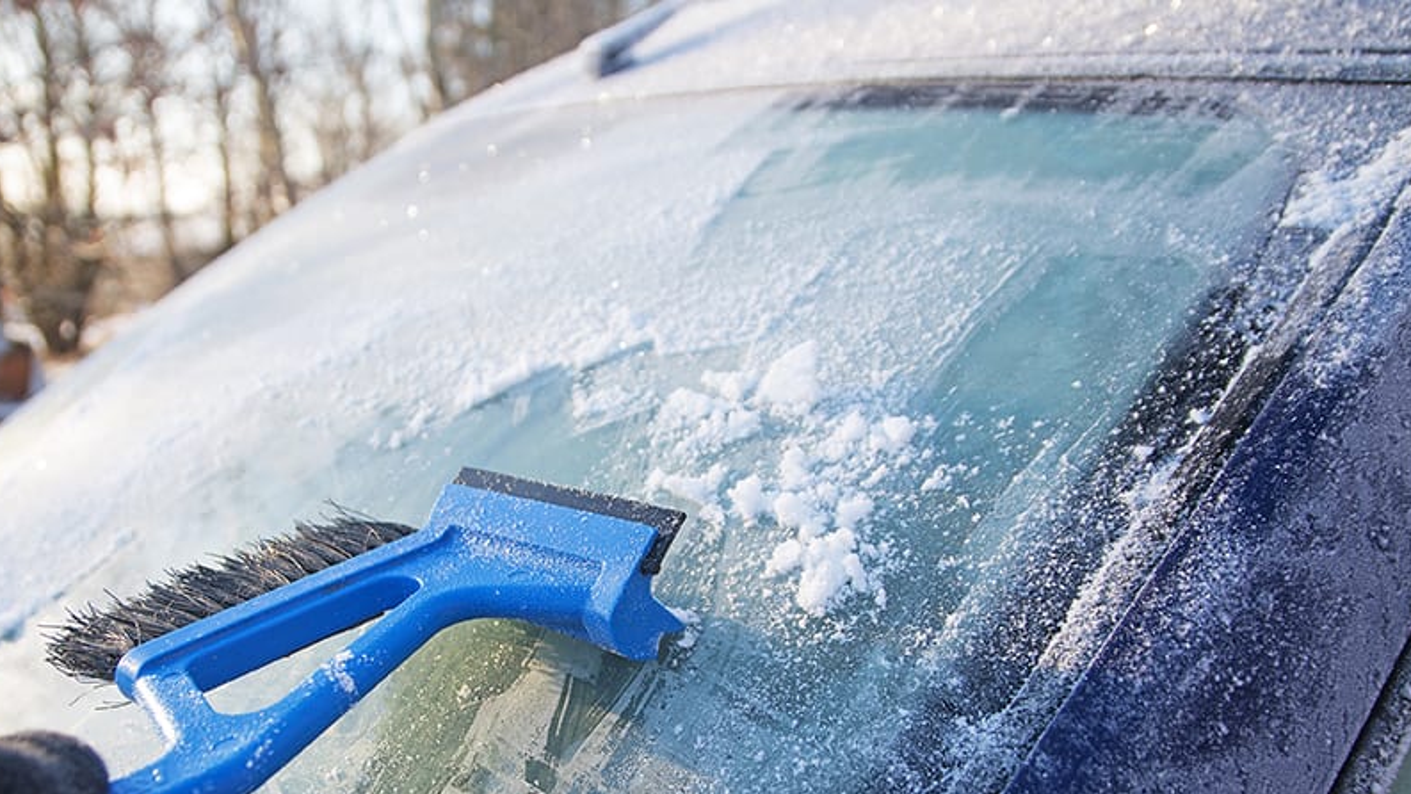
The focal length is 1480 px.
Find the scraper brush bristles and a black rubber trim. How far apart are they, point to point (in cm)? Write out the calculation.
Scraper brush bristles: pixel (209, 593), depth ≈ 58.8 cm
Black rubber trim: pixel (586, 502), depth ≈ 57.2 cm
Gap in the image plane ≈ 15.4 cm
Depth gap = 58.8 - 57.2 = 1.6 cm
Total distance = √(gap in the image plane² + depth gap²) = √(15.4² + 1.6²) = 15.5 cm
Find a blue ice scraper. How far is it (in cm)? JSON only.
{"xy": [376, 581], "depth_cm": 56.8}
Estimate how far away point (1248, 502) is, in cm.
48.5
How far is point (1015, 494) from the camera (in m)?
0.536
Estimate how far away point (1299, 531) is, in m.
0.482
